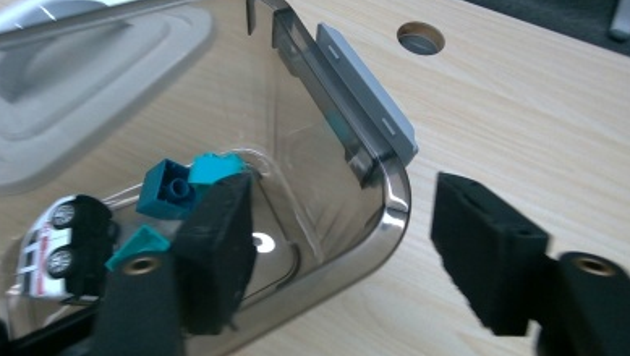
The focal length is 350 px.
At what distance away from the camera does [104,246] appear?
0.714 ft

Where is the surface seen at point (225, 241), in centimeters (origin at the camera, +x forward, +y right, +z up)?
(7.6, -1.9, -1.4)

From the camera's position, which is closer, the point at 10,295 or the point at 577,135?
the point at 10,295

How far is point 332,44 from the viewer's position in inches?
7.32

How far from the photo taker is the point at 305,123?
0.19 metres

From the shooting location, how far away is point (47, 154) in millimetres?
260

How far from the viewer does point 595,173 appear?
0.30m

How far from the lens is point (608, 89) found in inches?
13.57

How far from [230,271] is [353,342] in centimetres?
17.4

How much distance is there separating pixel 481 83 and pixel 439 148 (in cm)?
9.3

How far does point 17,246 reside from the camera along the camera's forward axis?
0.780ft

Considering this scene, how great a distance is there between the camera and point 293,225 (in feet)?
0.84

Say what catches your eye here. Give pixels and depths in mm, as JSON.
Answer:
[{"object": "toy car", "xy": [63, 243], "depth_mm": 195}]

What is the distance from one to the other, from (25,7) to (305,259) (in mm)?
360

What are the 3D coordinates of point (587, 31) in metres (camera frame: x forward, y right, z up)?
(1.387, 1.077, 0.581)

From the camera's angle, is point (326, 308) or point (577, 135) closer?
point (326, 308)

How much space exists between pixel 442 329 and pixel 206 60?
0.23 m

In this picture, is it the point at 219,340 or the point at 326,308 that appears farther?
the point at 326,308
